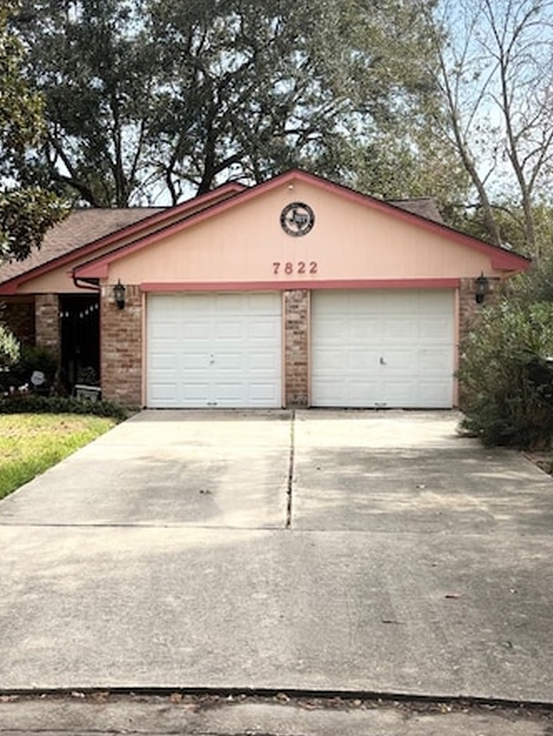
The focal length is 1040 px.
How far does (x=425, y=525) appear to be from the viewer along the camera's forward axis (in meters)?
8.08

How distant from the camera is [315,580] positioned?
6.46 metres

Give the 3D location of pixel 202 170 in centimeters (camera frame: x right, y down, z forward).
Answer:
(-254, -672, 3521)

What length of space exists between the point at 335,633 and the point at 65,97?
94.4 feet

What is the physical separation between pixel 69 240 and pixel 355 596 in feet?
65.4

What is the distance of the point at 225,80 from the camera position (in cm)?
3261

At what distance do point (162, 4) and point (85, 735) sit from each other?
30.1 metres

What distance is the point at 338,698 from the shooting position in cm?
467

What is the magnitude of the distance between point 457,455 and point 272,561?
18.8 ft

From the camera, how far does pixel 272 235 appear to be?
19062 mm

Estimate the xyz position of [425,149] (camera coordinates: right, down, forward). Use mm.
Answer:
(4118, -6120, 29509)

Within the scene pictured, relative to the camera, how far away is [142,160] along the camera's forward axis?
114 feet

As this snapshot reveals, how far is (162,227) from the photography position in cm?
1975

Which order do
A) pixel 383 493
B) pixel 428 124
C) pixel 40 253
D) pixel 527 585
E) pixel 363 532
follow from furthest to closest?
pixel 428 124, pixel 40 253, pixel 383 493, pixel 363 532, pixel 527 585

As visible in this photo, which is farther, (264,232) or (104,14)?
(104,14)

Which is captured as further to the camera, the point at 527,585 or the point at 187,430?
the point at 187,430

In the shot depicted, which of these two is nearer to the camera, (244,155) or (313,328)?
(313,328)

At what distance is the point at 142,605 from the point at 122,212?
72.1ft

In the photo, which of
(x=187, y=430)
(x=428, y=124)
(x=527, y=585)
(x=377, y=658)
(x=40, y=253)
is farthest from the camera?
(x=428, y=124)

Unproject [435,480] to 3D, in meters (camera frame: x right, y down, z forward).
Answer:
(1.53, 1.09, 10.30)

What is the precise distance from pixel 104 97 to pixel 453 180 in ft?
36.6

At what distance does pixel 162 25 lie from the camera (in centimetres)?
3171

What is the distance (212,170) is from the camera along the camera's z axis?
34.3 metres
